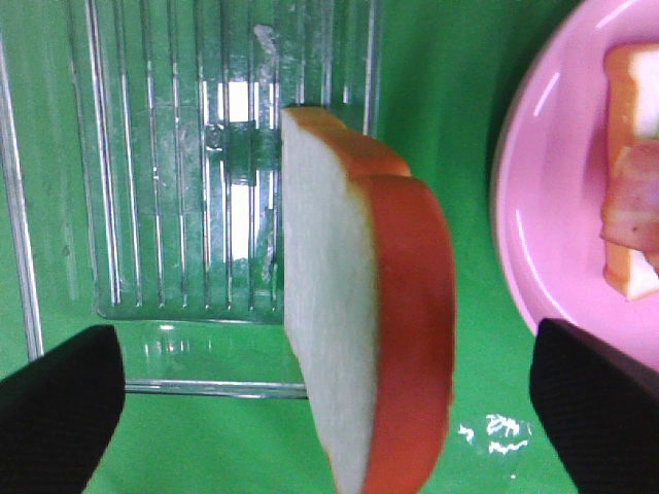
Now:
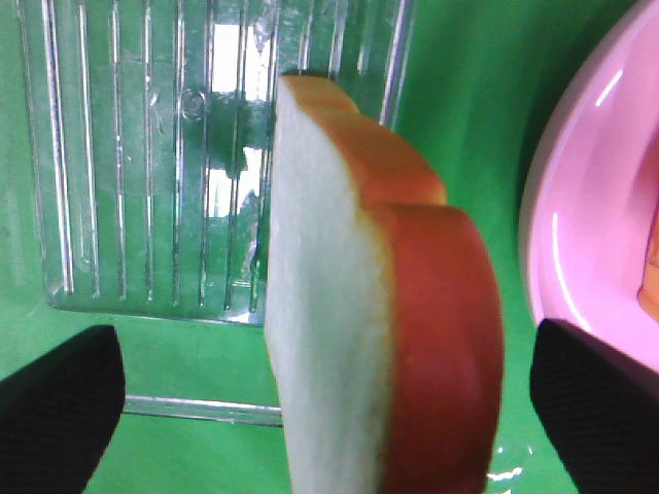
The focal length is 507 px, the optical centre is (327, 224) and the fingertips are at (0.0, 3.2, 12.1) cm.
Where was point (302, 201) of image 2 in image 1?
[308, 199]
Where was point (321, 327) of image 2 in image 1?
[330, 284]
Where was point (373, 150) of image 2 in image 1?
[356, 146]
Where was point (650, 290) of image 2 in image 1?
[612, 266]
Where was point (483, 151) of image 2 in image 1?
[454, 158]
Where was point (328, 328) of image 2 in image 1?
[335, 280]
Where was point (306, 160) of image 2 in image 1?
[309, 165]
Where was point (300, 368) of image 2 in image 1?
[316, 333]
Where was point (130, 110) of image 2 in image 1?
[163, 146]
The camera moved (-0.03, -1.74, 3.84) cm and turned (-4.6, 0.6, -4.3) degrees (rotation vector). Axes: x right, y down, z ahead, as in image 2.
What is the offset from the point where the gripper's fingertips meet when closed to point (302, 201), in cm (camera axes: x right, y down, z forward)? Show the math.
In image 1: (308, 199)
Lens distortion: small
With the camera's turn undone = (308, 199) rotated by (4.6, -0.6, 4.3) degrees = (306, 156)
Parallax in y = 156 - 201 = -45 px
Pixels from centre = 156 - 224 = -68 px
Depth = (focal length * move down - pixels from centre * move ahead) / parallax = (507 * (-1.74) - (-68) * 3.84) / (-45) = (-882.18 - (-261.12)) / (-45) = -621.06 / (-45) = 13.8 cm
Right of the camera = (x - centre x) * depth / focal length = (302 - 327) * 13.8 / 507 = -0.7 cm
Down from the camera = (y - centre y) * depth / focal length = (201 - 224) * 13.8 / 507 = -0.6 cm
From the fingertips = (right, down, depth) - fingertips = (-0.7, -0.6, 13.8) - (0.0, 3.2, 12.1) = (-0.7, -3.8, 1.7) cm
Between the fingers? no
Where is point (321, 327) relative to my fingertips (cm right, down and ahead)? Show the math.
In image 1: (330, 284)
Lens distortion: small
With the camera's turn undone = (330, 284) rotated by (4.6, -0.6, 4.3) degrees = (322, 243)
Parallax in y = 243 - 327 = -84 px
Pixels from centre = 243 - 224 = 19 px
Depth = (focal length * move down - pixels from centre * move ahead) / parallax = (507 * (-1.74) - 19 * 3.84) / (-84) = (-882.18 - 72.96) / (-84) = -955.14 / (-84) = 11.4 cm
Right of the camera = (x - centre x) * depth / focal length = (321 - 327) * 11.4 / 507 = -0.1 cm
Down from the camera = (y - centre y) * depth / focal length = (327 - 224) * 11.4 / 507 = 2.3 cm
From the fingertips = (right, down, depth) - fingertips = (-0.1, 2.3, 11.4) - (0.0, 3.2, 12.1) = (-0.1, -0.9, -0.7) cm
Between the fingers? maybe
